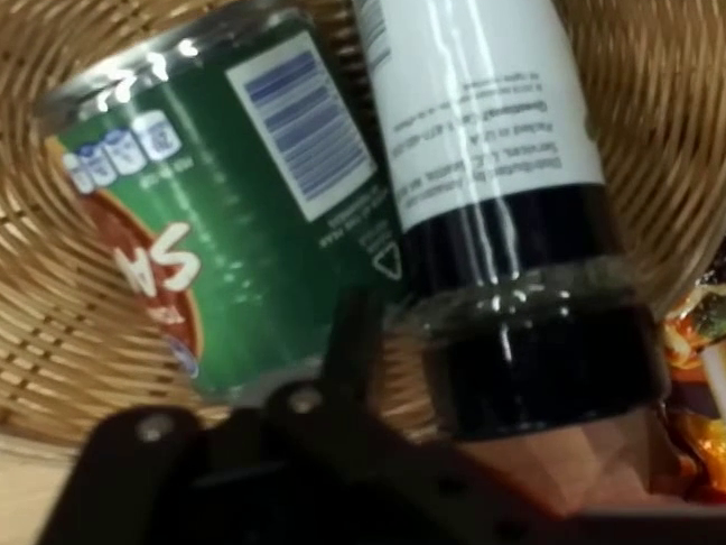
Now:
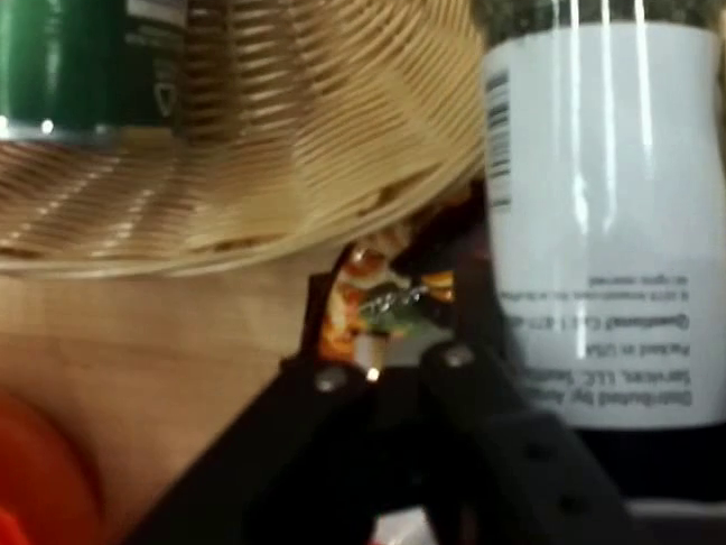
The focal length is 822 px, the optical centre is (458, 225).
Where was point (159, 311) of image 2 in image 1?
hidden
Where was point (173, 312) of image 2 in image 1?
hidden
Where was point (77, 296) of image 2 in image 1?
hidden
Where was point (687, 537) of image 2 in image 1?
on the gripper
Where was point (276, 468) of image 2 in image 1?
on the gripper
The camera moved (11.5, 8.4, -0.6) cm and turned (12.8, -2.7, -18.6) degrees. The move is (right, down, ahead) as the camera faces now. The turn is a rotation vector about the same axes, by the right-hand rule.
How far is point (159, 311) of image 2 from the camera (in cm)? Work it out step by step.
Same point in image 1: hidden, so can't triangulate
Depth by eye: about 24.9 cm
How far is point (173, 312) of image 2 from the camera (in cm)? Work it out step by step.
Same point in image 1: hidden, so can't triangulate
Depth by eye: about 24.9 cm
